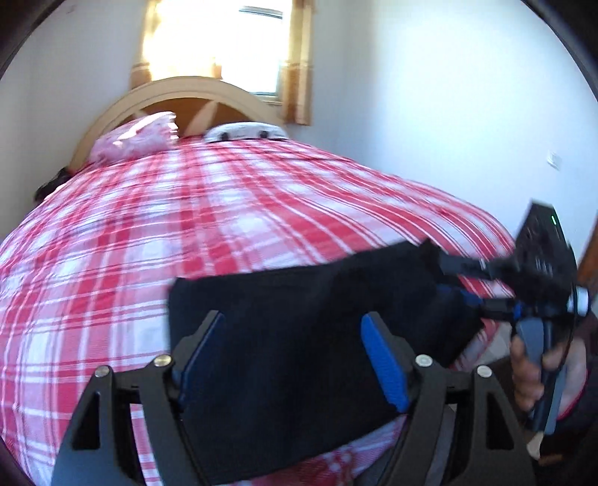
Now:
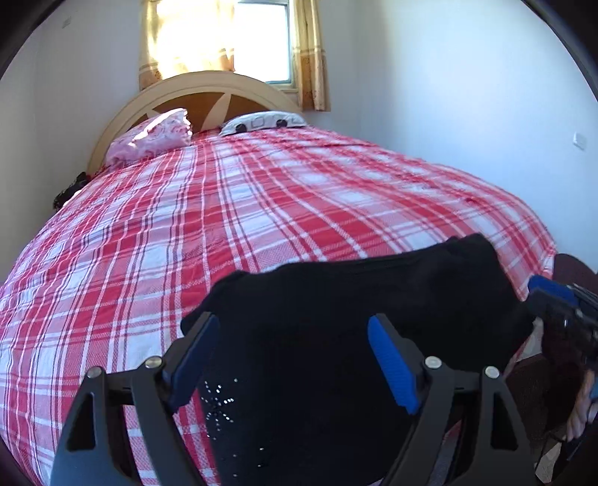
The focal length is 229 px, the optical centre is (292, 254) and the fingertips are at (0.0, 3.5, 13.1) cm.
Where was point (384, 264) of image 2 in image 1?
[369, 261]
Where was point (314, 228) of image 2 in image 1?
[305, 229]
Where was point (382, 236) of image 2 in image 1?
[365, 238]
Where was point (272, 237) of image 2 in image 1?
[267, 235]
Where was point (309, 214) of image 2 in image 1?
[298, 218]
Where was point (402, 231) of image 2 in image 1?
[382, 235]
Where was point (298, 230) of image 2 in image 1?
[290, 230]
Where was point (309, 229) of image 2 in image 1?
[300, 230]
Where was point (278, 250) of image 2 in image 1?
[274, 246]
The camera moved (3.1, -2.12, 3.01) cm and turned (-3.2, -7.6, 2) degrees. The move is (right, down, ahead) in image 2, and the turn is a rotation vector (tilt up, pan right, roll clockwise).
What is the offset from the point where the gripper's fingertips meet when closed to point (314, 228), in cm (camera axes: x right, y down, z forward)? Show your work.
Same point in image 1: (305, 229)
Lens distortion: small
Corrected for the turn = (305, 229) rotated by (3.2, 7.6, -2) degrees = (335, 214)
Parallax in x = 335 − 314 = 21 px
Pixels from centre = 335 − 292 = 43 px
Depth = (focal length × move right − pixels from centre × move ahead) ÷ parallax = (229 × 3.1 − 43 × 3.01) ÷ 21 = (709.9 − 129.43) ÷ 21 = 580.47 ÷ 21 = 27.6 cm
Right of the camera = (x − centre x) × depth ÷ focal length = (314 − 292) × 27.6 ÷ 229 = 2.7 cm
Down from the camera = (y − centre y) × depth ÷ focal length = (228 − 254) × 27.6 ÷ 229 = -3.1 cm
From the fingertips = (right, down, depth) − fingertips = (2.7, -3.1, 27.6) − (0.0, 3.5, 13.1) = (2.7, -6.6, 14.5) cm
Between the fingers? no
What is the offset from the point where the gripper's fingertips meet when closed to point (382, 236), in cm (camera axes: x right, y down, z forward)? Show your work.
Same point in image 1: (365, 238)
Lens distortion: too large to triangulate
Depth ≈ 24.9 cm
Right of the camera ≈ 10.3 cm
Down from the camera ≈ -2.0 cm
From the fingertips = (right, down, depth) − fingertips = (10.3, -2.0, 24.9) − (0.0, 3.5, 13.1) = (10.3, -5.5, 11.8) cm
Between the fingers? no
